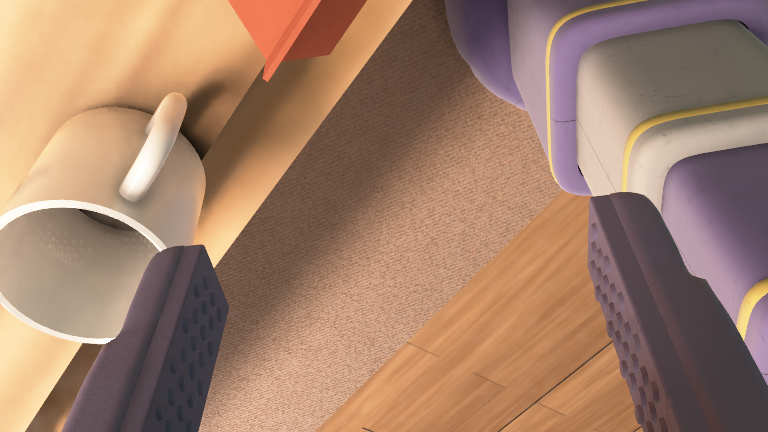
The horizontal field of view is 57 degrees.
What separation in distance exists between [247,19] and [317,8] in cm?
2.8

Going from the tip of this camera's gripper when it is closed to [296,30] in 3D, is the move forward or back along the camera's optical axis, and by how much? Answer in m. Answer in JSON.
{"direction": "forward", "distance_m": 0.089}

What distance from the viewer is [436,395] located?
2021mm

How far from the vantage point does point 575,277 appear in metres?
1.766

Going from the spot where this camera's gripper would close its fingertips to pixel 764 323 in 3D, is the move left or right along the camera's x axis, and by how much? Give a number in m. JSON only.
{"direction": "right", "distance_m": 0.281}

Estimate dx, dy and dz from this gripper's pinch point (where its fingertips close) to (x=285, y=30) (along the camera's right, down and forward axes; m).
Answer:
(-0.035, -0.068, 0.103)

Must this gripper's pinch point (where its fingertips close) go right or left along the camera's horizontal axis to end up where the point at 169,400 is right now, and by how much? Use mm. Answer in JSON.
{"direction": "left", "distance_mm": 35}

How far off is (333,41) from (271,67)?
50mm

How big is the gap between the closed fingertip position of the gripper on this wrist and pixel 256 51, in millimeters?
257

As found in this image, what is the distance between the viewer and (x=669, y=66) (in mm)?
748

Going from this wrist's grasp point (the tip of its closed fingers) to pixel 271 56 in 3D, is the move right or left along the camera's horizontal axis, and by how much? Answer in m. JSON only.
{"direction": "left", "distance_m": 0.040}

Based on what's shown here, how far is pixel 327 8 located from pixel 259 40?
0.026 metres

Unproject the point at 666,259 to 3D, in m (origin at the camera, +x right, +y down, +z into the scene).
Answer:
(0.042, 0.007, 0.106)

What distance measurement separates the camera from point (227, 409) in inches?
78.64

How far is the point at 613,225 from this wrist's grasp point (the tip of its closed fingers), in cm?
3.9

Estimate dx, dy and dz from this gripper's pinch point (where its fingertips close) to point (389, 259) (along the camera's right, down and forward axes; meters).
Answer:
(0.011, 0.097, 1.556)

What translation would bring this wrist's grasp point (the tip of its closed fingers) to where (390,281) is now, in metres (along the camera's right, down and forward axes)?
(0.013, 0.154, 1.599)

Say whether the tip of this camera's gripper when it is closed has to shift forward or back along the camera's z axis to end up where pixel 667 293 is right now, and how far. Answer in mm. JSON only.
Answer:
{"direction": "back", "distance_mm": 30}

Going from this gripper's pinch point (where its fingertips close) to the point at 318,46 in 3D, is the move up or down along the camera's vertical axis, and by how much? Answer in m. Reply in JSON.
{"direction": "up", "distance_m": 0.070}

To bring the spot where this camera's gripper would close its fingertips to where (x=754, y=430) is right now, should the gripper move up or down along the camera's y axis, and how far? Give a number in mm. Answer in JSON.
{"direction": "down", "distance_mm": 18}
